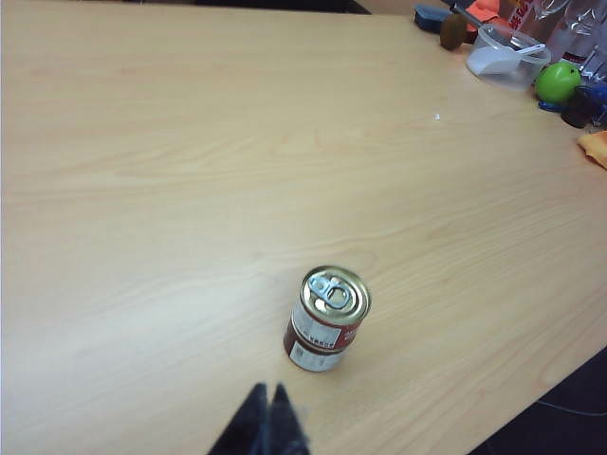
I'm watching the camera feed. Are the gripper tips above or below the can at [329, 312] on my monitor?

In the camera image, the gripper tips are below the can at [329, 312].

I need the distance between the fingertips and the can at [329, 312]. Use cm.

Estimated at 23 centimeters.

